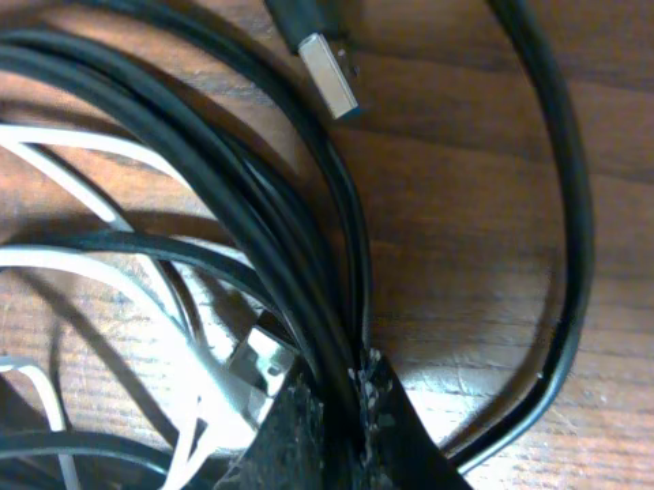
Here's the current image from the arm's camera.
**Where along the depth axis is the spot at (158, 400), counting from the camera? Answer in a sentence.**
Its depth is about 4.3 inches.

**If I'm looking through this camera, how far away is the spot at (606, 451)? Tell me briefly.**
Estimated at 3.7 inches.

**How far is the spot at (624, 236) from where the picture was taken? Tell me briefly.**
Maybe 3.2 inches.

